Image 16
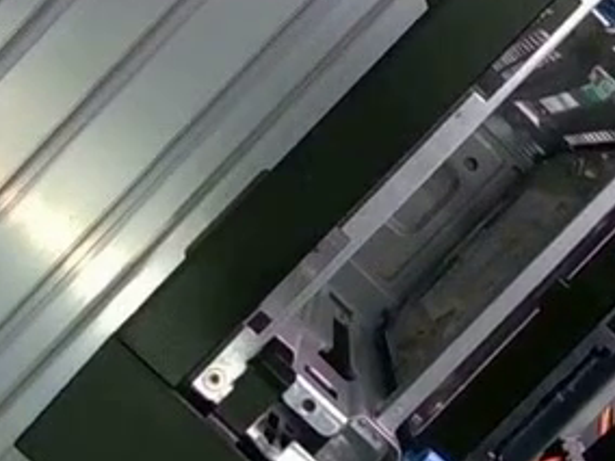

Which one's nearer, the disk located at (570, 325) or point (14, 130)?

the disk located at (570, 325)

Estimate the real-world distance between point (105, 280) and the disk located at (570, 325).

around 22.7 cm

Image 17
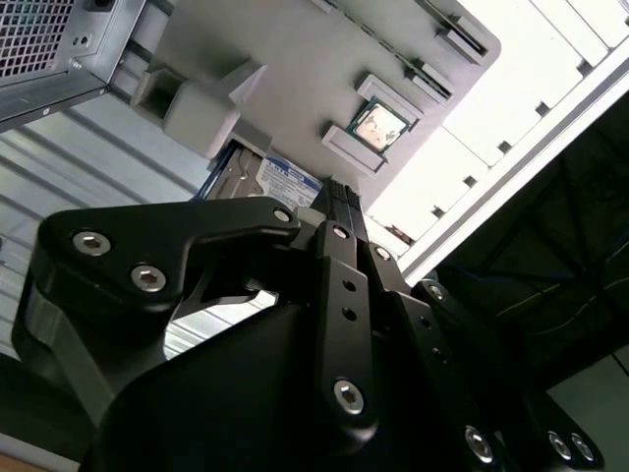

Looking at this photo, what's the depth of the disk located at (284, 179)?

around 29.6 cm

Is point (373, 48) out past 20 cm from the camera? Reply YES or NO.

YES

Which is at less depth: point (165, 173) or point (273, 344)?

point (273, 344)

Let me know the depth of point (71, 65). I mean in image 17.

around 26.9 cm

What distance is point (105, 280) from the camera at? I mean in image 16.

around 38.2 cm

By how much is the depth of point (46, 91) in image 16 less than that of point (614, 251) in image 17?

94.3 cm

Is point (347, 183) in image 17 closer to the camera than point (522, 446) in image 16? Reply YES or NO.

NO

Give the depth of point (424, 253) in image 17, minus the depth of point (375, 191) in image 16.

19.3 cm

